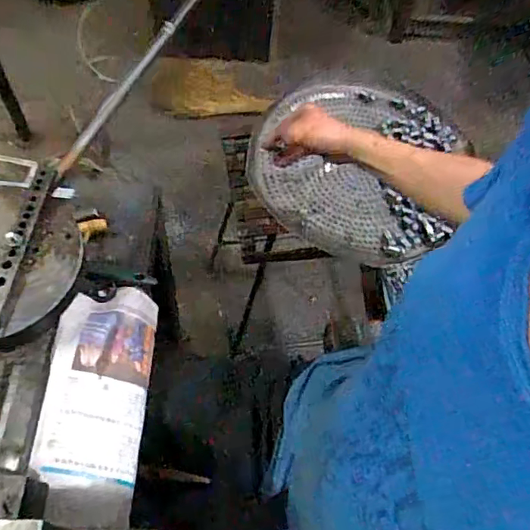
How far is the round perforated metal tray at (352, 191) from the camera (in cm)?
88.7
